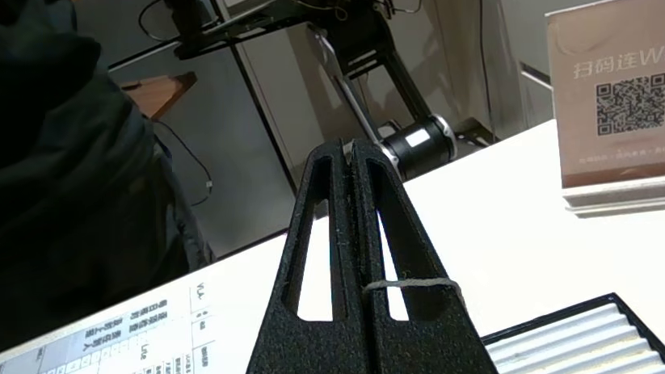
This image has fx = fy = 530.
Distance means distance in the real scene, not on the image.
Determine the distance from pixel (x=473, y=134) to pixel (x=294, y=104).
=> 1.9 feet.
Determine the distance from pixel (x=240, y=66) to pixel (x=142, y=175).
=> 3.4 feet.
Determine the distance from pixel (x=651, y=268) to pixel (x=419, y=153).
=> 2.8 feet.
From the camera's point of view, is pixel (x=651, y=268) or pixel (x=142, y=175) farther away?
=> Pixel (x=142, y=175).
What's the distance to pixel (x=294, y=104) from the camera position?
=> 5.7 feet.
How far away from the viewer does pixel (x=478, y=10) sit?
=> 4.8 feet.
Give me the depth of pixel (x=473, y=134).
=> 5.7 feet.
